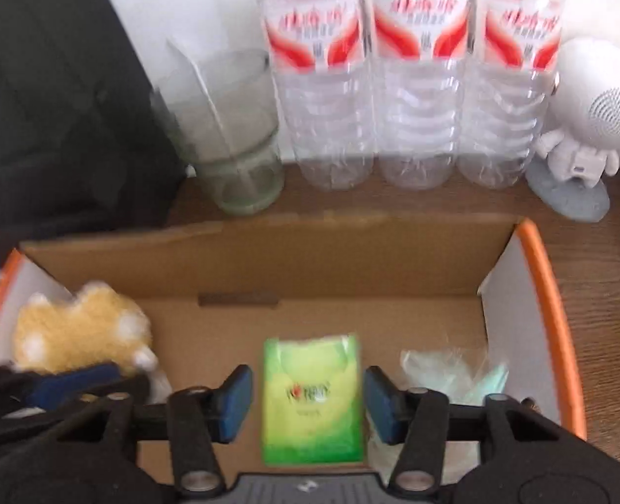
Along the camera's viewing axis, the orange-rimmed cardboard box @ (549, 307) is twelve centimetres out.
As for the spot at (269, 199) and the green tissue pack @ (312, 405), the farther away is the spot at (269, 199).
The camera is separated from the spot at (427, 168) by twenty-six centimetres.
